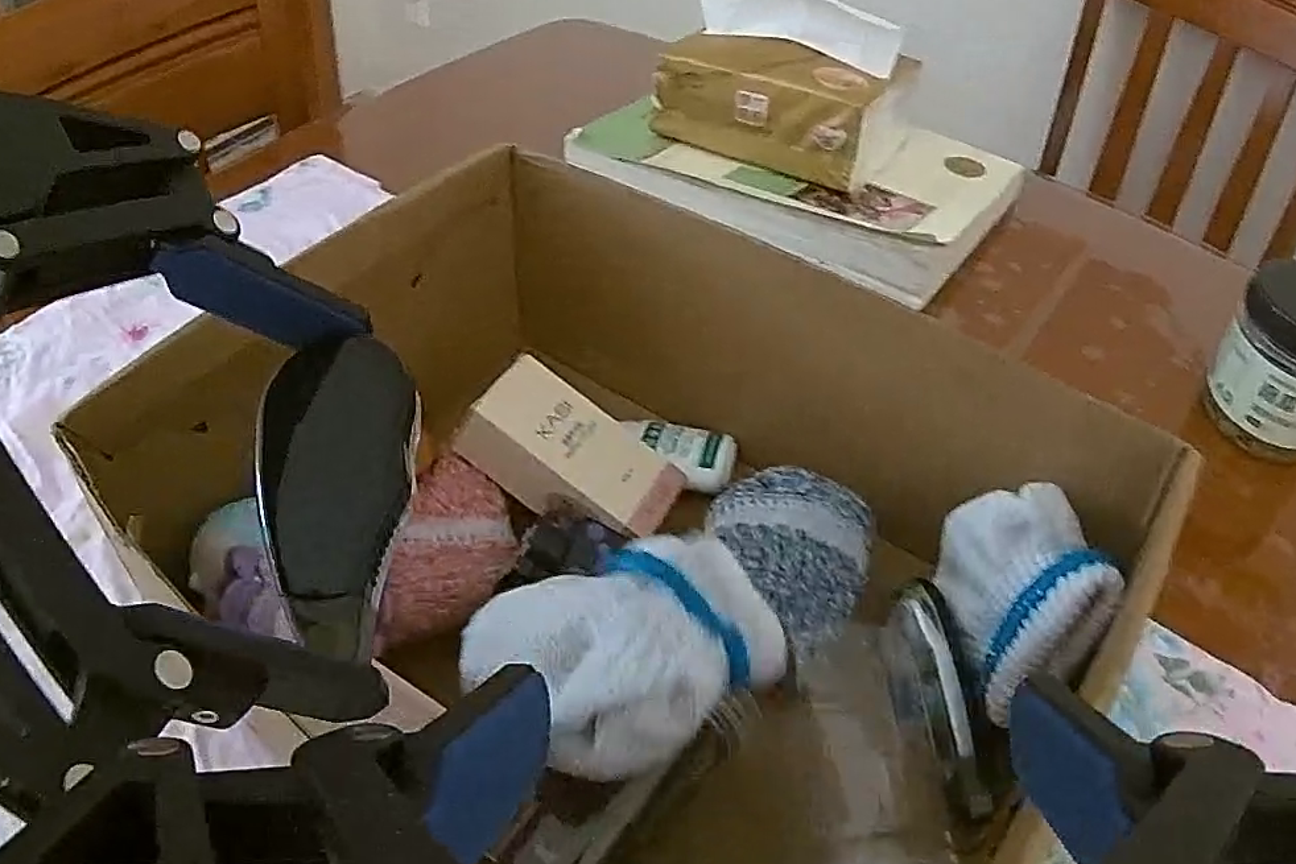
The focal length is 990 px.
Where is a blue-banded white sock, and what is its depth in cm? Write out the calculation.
Location: (632, 645)
Edges: (591, 576), (663, 763)
Span in the image = sqrt((663 - 591)^2 + (763 - 576)^2) = 200 px
Real span: about 5.5 cm
Depth = focal length * real span / span in the image = 990 * 5.5 / 200 = 27.2 cm
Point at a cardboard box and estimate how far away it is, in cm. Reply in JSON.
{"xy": [817, 335], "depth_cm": 33.8}
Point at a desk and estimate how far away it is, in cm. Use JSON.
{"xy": [1279, 612], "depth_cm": 37.9}
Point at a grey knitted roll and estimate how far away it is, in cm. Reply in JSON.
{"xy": [797, 540], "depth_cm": 32.5}
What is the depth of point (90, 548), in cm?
32.9
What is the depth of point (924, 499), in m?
0.351
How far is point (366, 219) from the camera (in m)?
0.321
